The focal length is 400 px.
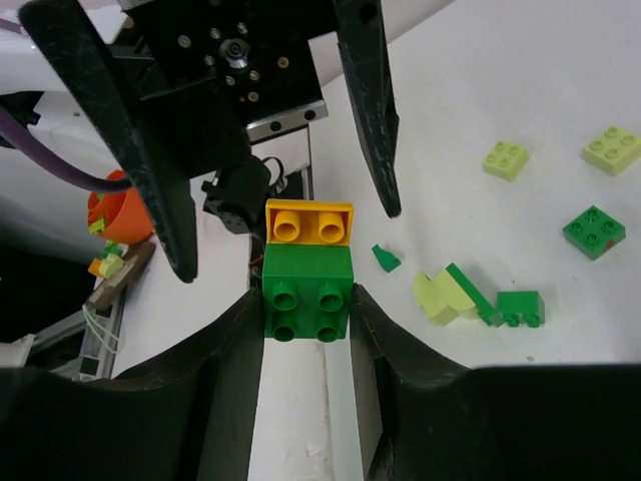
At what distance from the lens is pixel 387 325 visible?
0.102 meters

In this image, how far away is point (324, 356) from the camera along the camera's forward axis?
45.3cm

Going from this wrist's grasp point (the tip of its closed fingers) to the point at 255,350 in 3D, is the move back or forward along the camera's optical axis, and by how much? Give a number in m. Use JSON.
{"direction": "back", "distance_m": 0.028}

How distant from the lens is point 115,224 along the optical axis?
76.2cm

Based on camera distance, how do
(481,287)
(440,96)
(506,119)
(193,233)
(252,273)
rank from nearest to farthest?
(193,233)
(481,287)
(506,119)
(440,96)
(252,273)

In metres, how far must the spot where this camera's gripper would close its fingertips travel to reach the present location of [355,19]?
0.112

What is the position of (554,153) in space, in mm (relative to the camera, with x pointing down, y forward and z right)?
(-90, 394, 233)

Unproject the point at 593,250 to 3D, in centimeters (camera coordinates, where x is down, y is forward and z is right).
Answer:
(0.6, 32.0, 22.1)

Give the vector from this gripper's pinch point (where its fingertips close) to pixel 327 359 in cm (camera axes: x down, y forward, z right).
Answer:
(11.2, 30.0, 1.0)

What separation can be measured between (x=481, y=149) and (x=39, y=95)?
470 millimetres

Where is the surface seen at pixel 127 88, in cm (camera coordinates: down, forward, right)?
(-6.6, 16.8, -8.4)

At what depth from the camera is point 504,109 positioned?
1.485 feet

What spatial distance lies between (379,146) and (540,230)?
27.9 centimetres

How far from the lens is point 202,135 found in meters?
0.207

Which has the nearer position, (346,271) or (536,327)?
(346,271)

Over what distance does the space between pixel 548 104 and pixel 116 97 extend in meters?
0.428

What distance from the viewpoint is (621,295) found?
311 millimetres

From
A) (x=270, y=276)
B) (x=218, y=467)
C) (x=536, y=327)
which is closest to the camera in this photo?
(x=218, y=467)

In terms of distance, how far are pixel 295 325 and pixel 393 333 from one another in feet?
0.184

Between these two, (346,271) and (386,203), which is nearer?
(346,271)

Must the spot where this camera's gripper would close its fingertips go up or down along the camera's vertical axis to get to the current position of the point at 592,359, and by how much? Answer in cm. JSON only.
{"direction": "down", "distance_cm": 7.1}

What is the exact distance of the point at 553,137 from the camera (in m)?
0.402

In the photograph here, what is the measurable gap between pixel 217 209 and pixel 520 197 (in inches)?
13.05

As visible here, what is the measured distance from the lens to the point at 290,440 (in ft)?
1.408

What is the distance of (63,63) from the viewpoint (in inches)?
6.13

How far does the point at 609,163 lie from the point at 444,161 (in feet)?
0.557

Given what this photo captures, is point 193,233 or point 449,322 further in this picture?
point 449,322
